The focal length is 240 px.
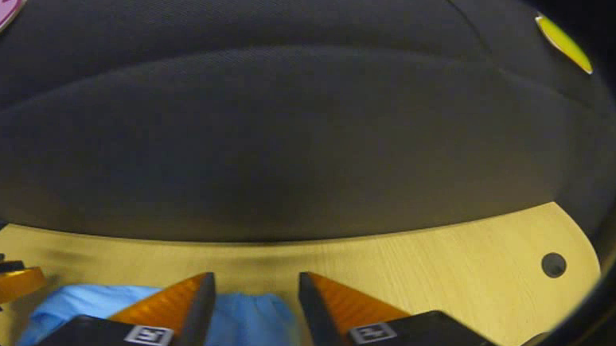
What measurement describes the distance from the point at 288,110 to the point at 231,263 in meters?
0.215

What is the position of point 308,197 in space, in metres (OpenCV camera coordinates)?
(0.001, 0.025, 0.222)

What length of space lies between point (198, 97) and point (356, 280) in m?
0.245

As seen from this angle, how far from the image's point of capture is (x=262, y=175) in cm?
18.9

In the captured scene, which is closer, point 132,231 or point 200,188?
point 200,188

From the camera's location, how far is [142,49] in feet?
0.313

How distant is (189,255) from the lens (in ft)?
0.871

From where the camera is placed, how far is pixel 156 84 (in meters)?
0.116

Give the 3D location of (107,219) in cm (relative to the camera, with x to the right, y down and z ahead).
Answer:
(-24.6, 6.4, 21.5)

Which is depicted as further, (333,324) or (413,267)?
(413,267)

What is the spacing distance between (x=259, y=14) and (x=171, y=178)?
0.158 metres

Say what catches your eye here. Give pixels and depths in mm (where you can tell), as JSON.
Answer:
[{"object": "black cloth wall", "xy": [251, 138], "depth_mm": 160}, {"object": "wooden table", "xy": [458, 266]}]

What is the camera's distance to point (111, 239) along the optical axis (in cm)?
26.7

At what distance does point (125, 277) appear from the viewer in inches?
8.27

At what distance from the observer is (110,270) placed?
0.216 metres

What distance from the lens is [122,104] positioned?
0.117 meters

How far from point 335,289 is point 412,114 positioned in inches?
5.70

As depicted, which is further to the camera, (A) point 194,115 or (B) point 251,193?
(B) point 251,193
